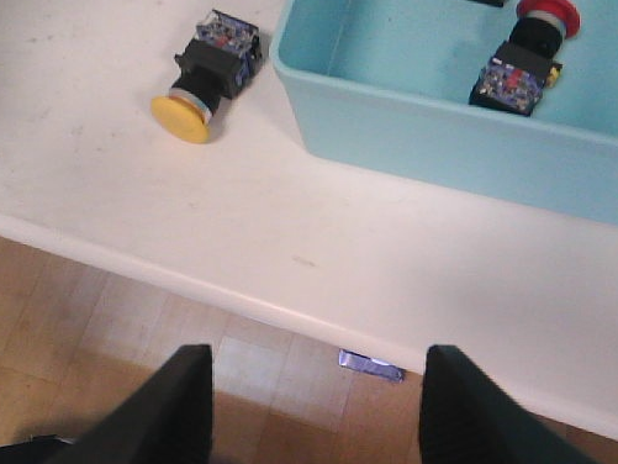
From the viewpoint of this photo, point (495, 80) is 13.9 in away.
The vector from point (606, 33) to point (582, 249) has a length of 5.7 in.
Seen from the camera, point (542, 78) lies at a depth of 13.8 in.
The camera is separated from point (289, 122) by 15.2 in.
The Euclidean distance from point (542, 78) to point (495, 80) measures 1.0 in.
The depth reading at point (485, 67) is 14.1 in.
